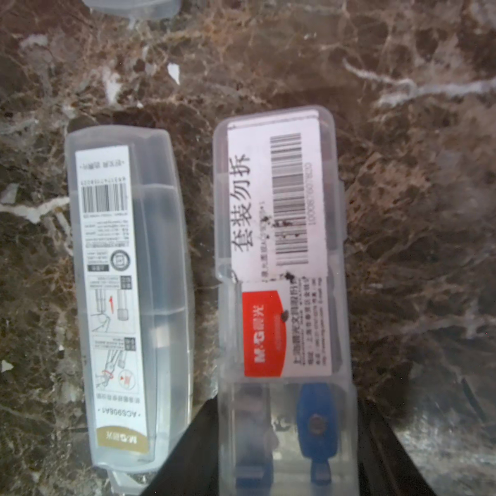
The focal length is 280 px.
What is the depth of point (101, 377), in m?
0.111
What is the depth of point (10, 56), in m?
0.131
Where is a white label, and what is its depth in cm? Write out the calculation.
Location: (103, 164)
Edges: (101, 148), (120, 448)
Size in the image = √((120 − 101)² + (448 − 148)²) = 301 px
True size ≈ 11.0 cm
Distance = focal length × true size / size in the image = 280 × 11.0 / 301 = 10.2 cm
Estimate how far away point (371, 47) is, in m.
0.099
